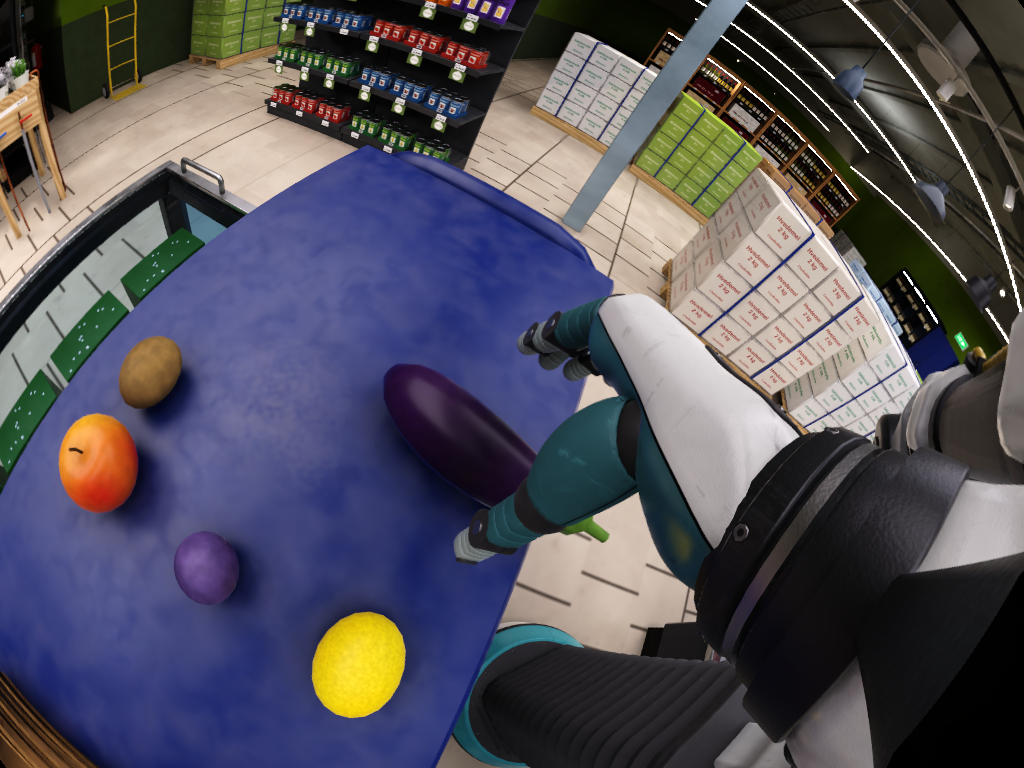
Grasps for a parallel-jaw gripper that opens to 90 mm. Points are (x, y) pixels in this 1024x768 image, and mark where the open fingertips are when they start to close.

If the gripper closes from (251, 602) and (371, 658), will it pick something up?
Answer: No

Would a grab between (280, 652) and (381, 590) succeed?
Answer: No

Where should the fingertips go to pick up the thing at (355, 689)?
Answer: [[303, 640], [414, 677]]

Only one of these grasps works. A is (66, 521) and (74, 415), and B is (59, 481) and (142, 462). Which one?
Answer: B

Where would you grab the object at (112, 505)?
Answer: [[78, 518], [122, 409]]

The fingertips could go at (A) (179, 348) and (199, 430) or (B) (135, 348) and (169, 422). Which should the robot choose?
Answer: B

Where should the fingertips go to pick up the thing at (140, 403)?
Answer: [[123, 407], [190, 351]]

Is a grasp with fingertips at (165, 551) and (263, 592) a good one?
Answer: Yes

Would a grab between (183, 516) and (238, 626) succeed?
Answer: Yes

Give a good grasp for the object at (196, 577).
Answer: [[214, 519], [214, 618]]

